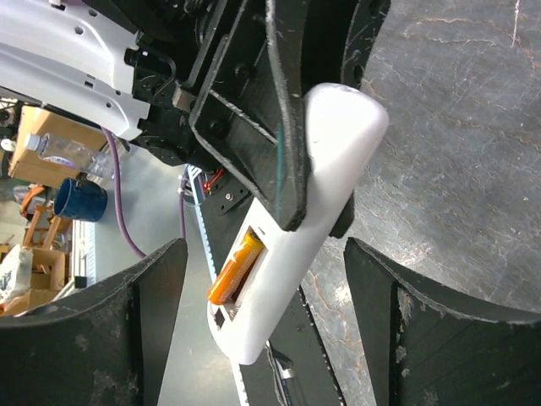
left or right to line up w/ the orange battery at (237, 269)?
Left
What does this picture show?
A black robot gripper is holding a white device with an open compartment above a work surface, with another gripper's fingers in the foreground.
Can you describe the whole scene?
A black and white robot arm holds a white, rounded device with something orange in its open compartment, while two dark fingers reach in from the bottom of the view. Behind them are a grey surface with scratches and a lighter tabletop. Off to the left are a clear plastic bottle, a blue mug, a purple cable and some cardboard boxes.
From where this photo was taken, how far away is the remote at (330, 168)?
Roughly 12.6 centimetres
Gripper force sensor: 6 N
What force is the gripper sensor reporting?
The gripper force sensor reads 6 N.
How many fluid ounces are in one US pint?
16 US fluid ounces
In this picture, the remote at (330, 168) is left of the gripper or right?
Right
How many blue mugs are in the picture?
There is one blue mug.
